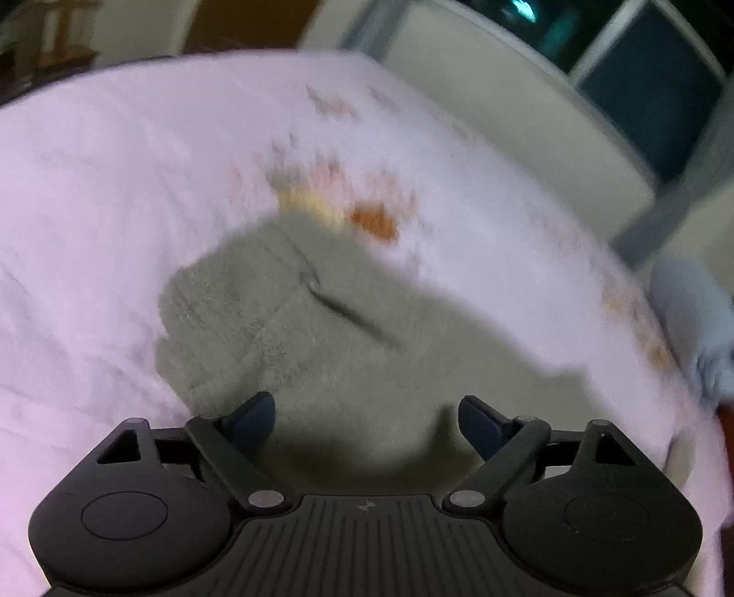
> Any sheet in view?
yes
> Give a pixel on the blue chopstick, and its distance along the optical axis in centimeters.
This photo doesn't show any blue chopstick.
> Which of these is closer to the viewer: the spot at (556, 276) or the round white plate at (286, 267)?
The camera can't see the round white plate from here.
